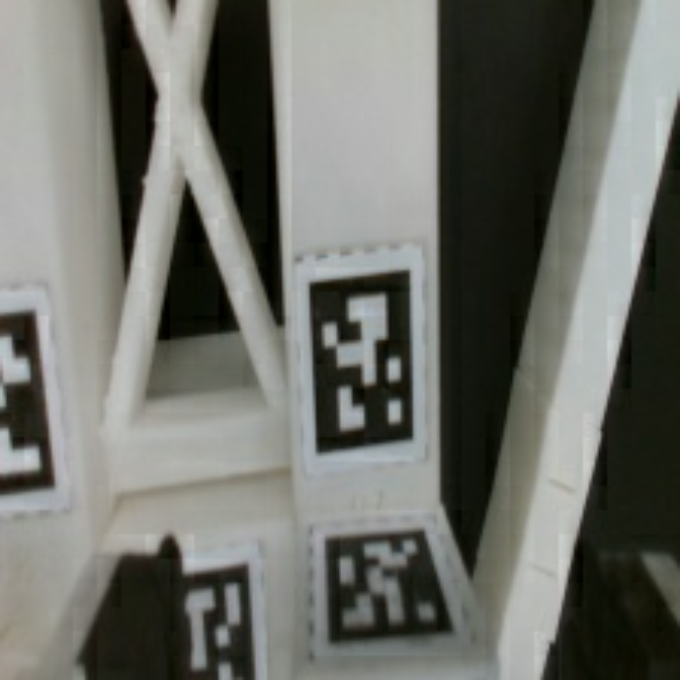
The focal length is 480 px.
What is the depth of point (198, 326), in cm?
18.7
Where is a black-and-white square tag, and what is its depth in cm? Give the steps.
Position in the image: (359, 326)
Edge pixels: (298, 361), (423, 357)
Apparent size = sqrt((423 - 298)^2 + (361 - 357)^2) = 125 px
Physical size: about 2.4 cm
Depth = focal length * physical size / apparent size = 480 * 2.4 / 125 = 9.2 cm
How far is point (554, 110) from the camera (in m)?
0.190
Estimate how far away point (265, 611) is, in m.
0.099
